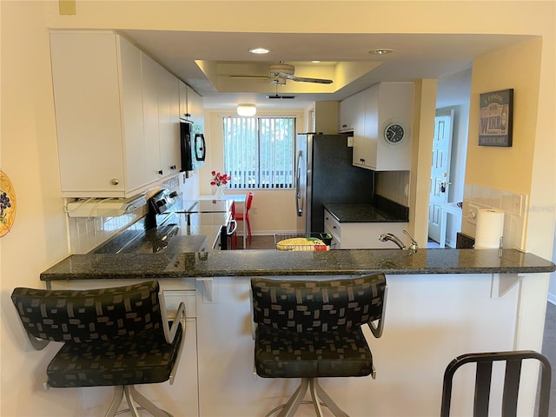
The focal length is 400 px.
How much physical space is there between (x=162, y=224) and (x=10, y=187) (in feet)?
6.59

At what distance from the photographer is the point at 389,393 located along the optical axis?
206 cm

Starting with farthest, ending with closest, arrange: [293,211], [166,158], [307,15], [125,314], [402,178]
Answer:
1. [293,211]
2. [402,178]
3. [166,158]
4. [307,15]
5. [125,314]

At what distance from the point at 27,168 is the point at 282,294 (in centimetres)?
115

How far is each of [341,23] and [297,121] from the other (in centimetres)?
493

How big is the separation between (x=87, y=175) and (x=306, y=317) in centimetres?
122

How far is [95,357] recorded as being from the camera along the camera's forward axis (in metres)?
1.51

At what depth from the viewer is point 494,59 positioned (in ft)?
7.24

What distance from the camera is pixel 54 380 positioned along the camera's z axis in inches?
57.2

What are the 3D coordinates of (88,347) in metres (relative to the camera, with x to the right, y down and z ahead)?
(-0.75, 0.55, 1.58)

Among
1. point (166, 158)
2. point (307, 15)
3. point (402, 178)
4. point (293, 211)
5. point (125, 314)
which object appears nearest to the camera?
point (125, 314)

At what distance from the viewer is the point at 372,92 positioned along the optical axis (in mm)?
3578

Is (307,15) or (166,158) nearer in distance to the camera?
(307,15)

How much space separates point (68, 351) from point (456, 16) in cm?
216

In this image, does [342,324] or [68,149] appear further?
[68,149]

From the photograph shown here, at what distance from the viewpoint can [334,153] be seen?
4.49m

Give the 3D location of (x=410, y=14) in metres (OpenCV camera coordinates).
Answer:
(0.59, -0.87, 1.80)

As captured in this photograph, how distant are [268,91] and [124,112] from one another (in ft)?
8.15

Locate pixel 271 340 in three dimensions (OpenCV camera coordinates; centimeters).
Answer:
(-3, 53, 160)

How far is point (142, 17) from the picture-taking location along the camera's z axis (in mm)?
1744

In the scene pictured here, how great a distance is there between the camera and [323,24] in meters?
1.80

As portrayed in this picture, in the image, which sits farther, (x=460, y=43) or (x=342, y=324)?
(x=460, y=43)

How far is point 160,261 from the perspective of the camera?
1.91 metres
